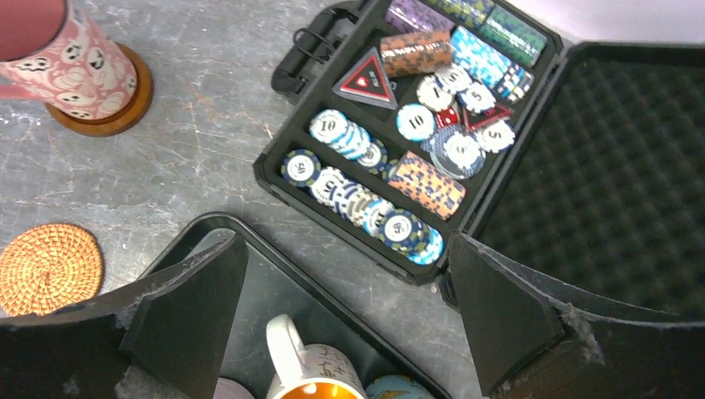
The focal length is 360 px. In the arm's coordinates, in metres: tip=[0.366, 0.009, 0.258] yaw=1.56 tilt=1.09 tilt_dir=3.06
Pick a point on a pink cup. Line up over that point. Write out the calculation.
Pink cup: at (69, 70)
Where the gripper would land: (322, 261)
Error right in the picture ~ -0.219 m
Error up in the picture ~ 0.156 m
Picture right, in the arm's axes = (cos(yaw), sin(yaw)) = (cos(1.56), sin(1.56)) = (0.011, 1.000)
Picture up, in the arm's axes = (-sin(yaw), cos(yaw)) = (-1.000, 0.011)
Move = error right * picture right + error up * picture up = -0.219 * (0.011, 1.000) + 0.156 * (-1.000, 0.011) = (-0.158, -0.217) m
New position = tip + move = (0.366, 0.009) + (-0.158, -0.217) = (0.208, -0.208) m
Length of the move = sqrt((-0.158)**2 + (-0.217)**2) = 0.268 m
Lined up to begin with (within 0.02 m)? 0.268 >= 0.02, so no
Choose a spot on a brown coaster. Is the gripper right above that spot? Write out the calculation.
Brown coaster: at (101, 128)
Where the gripper would land: (322, 261)
Error right in the picture ~ -0.237 m
Error up in the picture ~ 0.138 m
Picture right, in the arm's axes = (cos(yaw), sin(yaw)) = (cos(1.56), sin(1.56)) = (0.011, 1.000)
Picture up, in the arm's axes = (-sin(yaw), cos(yaw)) = (-1.000, 0.011)
Move = error right * picture right + error up * picture up = -0.237 * (0.011, 1.000) + 0.138 * (-1.000, 0.011) = (-0.141, -0.235) m
New position = tip + move = (0.366, 0.009) + (-0.141, -0.235) = (0.225, -0.226) m
Length of the move = sqrt((-0.141)**2 + (-0.235)**2) = 0.274 m
Lined up (within 0.02 m)? 0.274 >= 0.02, so no
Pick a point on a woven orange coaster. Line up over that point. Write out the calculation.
Woven orange coaster: at (50, 258)
Where the gripper would land: (322, 261)
Error right in the picture ~ -0.272 m
Error up in the picture ~ 0.003 m
Picture right, in the arm's axes = (cos(yaw), sin(yaw)) = (cos(1.56), sin(1.56)) = (0.011, 1.000)
Picture up, in the arm's axes = (-sin(yaw), cos(yaw)) = (-1.000, 0.011)
Move = error right * picture right + error up * picture up = -0.272 * (0.011, 1.000) + 0.003 * (-1.000, 0.011) = (-0.006, -0.272) m
New position = tip + move = (0.366, 0.009) + (-0.006, -0.272) = (0.360, -0.263) m
Length of the move = sqrt((-0.006)**2 + (-0.272)**2) = 0.272 m
Lined up to begin with (within 0.02 m)? 0.272 >= 0.02, so no
